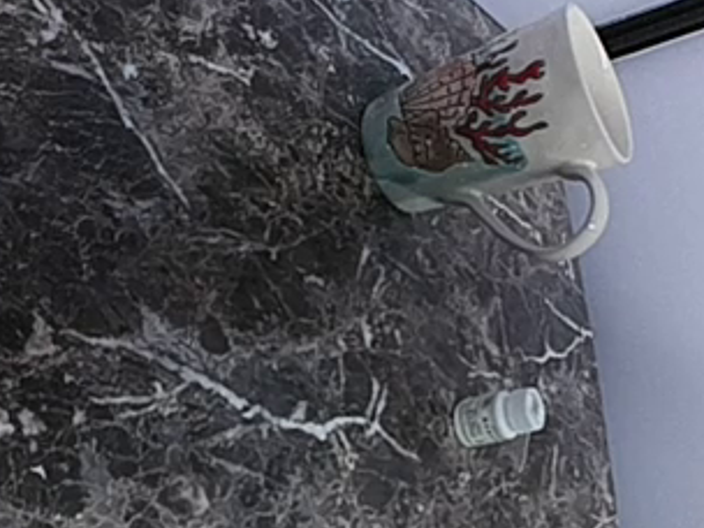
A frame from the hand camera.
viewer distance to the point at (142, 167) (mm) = 312
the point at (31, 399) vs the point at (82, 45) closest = point at (31, 399)
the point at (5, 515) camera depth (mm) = 223
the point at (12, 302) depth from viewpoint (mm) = 247
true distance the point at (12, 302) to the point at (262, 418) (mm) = 127
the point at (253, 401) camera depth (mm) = 333
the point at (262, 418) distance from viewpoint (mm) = 335
